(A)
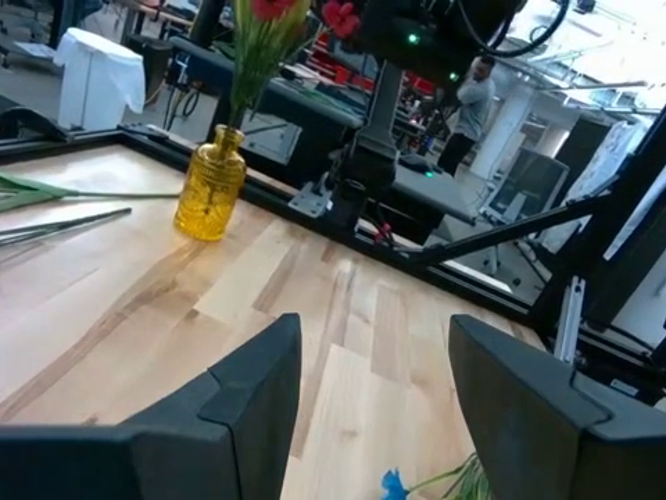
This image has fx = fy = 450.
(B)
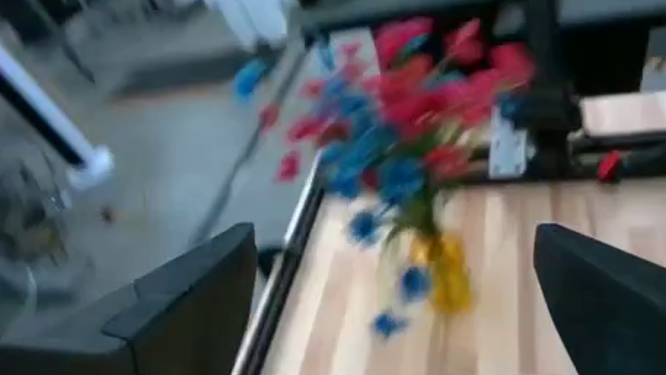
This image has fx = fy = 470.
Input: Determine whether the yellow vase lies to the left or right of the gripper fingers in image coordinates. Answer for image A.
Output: left
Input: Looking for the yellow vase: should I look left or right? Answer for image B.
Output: right
